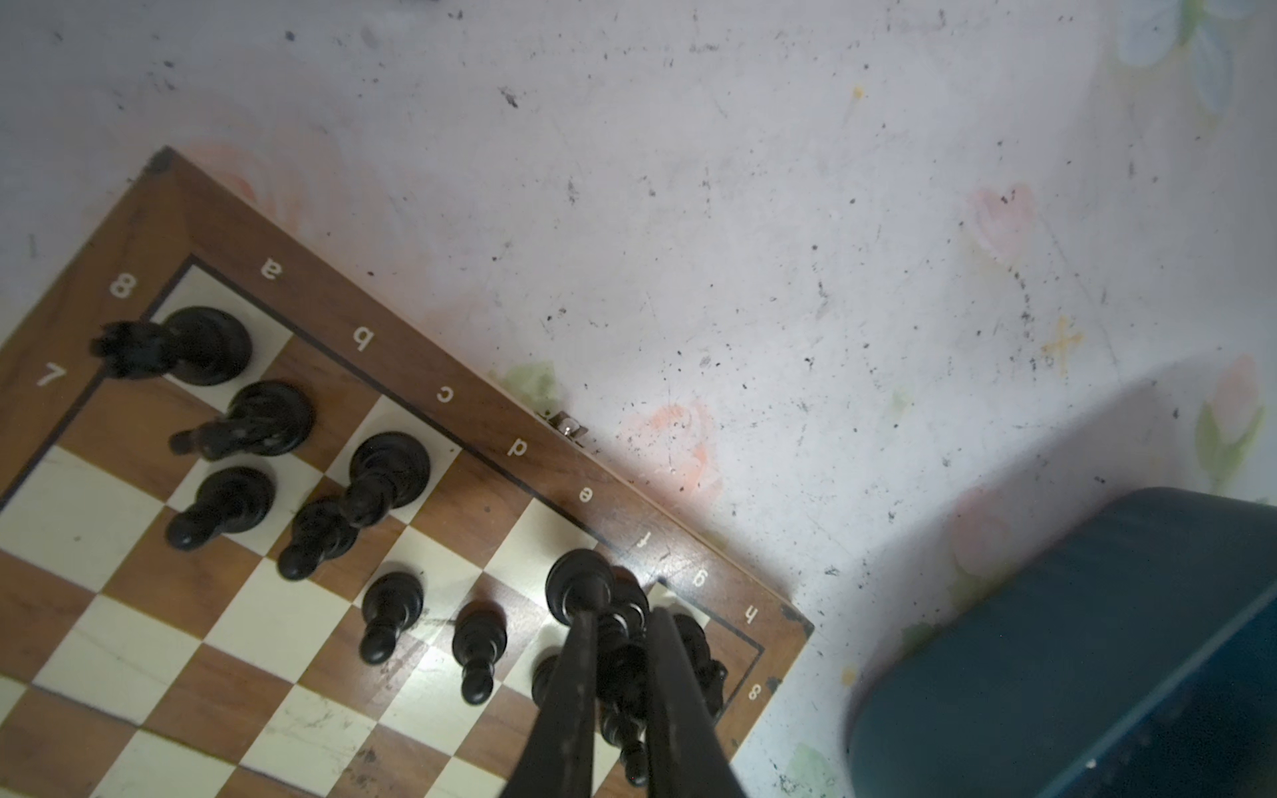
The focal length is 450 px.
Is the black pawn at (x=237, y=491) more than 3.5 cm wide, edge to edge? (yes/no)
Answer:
no
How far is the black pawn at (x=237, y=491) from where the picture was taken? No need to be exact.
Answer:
about 11 cm
